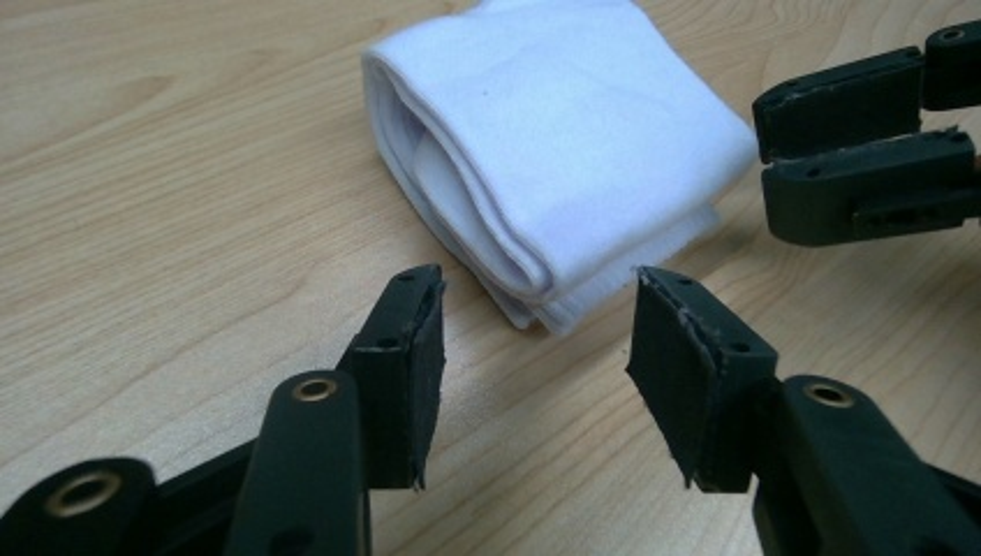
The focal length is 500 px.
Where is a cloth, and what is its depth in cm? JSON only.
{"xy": [563, 144], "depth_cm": 12.6}
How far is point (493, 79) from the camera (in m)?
0.131
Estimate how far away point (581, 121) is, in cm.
13.0
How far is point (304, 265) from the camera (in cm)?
13.7
